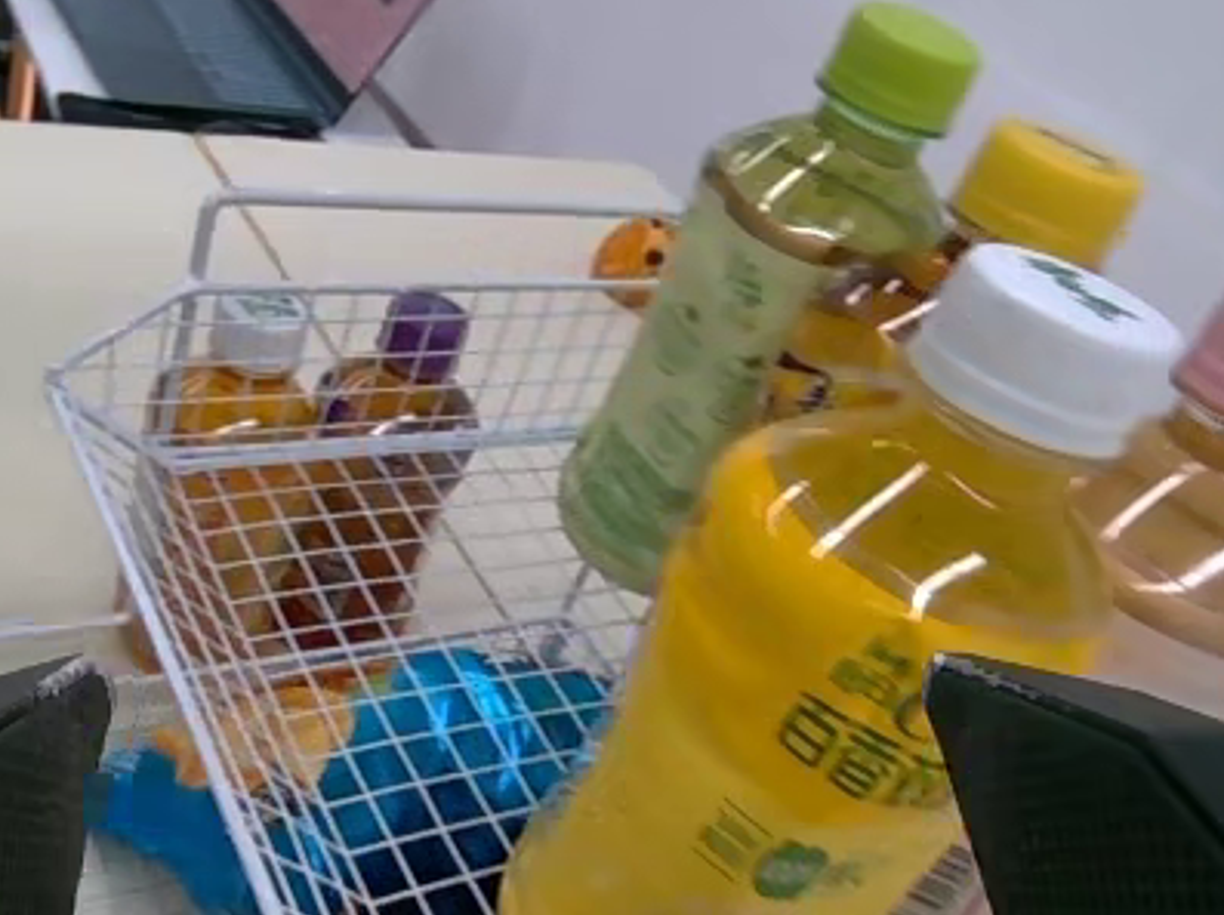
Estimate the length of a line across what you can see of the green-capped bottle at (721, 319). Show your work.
Physical size ~ 14.8 cm
Edges: (561, 515), (955, 33)
Size in pixels = sqrt((955 - 561)**2 + (515 - 33)**2) = 623 px
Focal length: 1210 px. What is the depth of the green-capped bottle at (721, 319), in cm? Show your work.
Depth = focal length * physical size / size in pixels = 1210 * 14.8 / 623 = 28.7 cm
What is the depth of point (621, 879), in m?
0.198
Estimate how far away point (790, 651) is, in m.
0.162
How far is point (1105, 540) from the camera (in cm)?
19.5
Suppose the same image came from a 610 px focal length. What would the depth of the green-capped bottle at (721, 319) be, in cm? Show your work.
Depth = focal length * physical size / size in pixels = 610 * 14.8 / 623 = 14.5 cm
